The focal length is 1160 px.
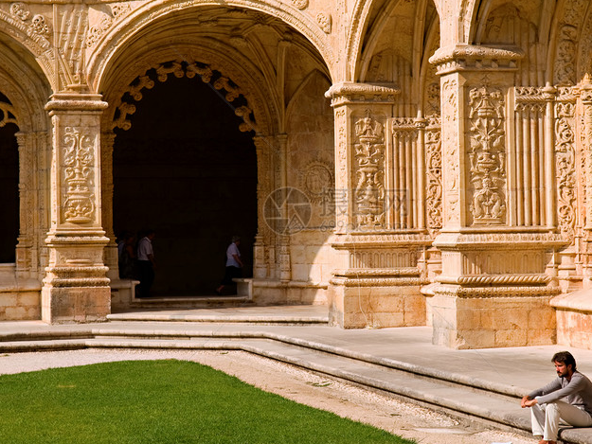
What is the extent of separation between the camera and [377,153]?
14.0 metres

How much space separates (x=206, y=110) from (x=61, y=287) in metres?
6.87

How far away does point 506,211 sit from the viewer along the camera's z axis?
439 inches

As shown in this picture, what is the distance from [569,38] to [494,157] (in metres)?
1.40

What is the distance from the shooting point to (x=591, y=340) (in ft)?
34.4

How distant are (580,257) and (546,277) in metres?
0.44

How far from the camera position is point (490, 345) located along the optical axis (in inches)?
435

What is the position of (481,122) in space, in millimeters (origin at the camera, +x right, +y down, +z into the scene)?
(1792, -960, 11091)

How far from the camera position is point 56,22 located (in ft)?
50.7

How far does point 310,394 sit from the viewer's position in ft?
31.8

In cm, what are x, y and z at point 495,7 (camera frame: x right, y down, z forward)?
(192, -207, 1104)

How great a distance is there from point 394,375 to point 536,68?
346cm

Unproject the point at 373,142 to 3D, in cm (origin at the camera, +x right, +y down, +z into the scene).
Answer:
(94, -97, 1400)

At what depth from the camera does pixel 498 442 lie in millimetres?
7152

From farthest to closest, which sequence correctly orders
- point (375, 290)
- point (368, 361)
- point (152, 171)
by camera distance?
point (152, 171)
point (375, 290)
point (368, 361)

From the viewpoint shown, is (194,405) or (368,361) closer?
(194,405)

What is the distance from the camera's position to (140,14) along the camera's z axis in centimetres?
1541

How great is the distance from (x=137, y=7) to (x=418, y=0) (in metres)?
4.12

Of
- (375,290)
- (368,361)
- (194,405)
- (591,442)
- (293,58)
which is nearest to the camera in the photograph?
(591,442)

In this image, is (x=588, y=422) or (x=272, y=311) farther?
(x=272, y=311)

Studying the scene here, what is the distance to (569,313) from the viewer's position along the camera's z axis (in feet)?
35.5

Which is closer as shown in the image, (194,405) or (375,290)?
(194,405)

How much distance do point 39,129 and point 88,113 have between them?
3.60 ft
